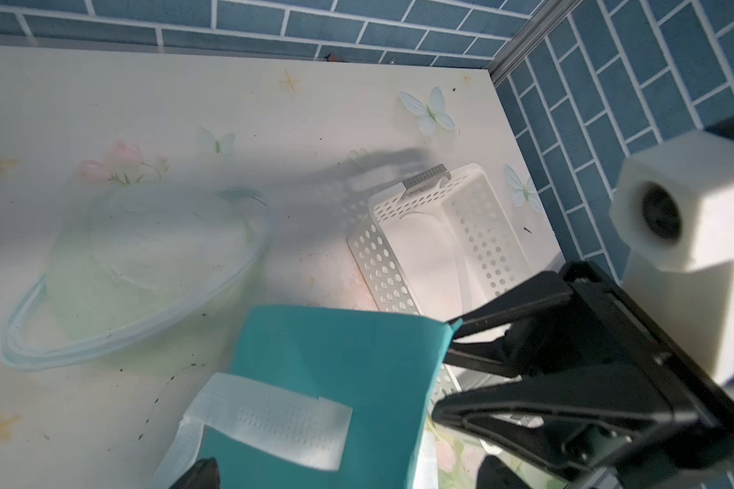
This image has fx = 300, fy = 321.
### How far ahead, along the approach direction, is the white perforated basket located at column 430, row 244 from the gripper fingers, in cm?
The forward distance from the fingertips along the tool axis to the white perforated basket located at column 430, row 244 is 38.2 cm.

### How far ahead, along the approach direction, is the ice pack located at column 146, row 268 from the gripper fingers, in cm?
The forward distance from the fingertips along the tool axis to the ice pack located at column 146, row 268 is 22.0 cm.

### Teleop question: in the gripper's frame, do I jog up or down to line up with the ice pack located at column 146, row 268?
To aim directly at the ice pack located at column 146, row 268, the end effector must shift, in its own frame, down.

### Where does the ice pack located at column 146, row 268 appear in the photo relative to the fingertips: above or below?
The ice pack located at column 146, row 268 appears above the fingertips in the photo.

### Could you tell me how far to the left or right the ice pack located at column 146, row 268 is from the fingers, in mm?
The arm's lateral step to align the jaws with the ice pack located at column 146, row 268 is 201 mm left.

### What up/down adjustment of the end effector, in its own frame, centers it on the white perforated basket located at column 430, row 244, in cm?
In the gripper's own frame, the vertical correction needed to align with the white perforated basket located at column 430, row 244 is 6.5 cm down.

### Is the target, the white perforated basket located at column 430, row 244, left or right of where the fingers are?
The side of the gripper that the white perforated basket located at column 430, row 244 is on is the right.

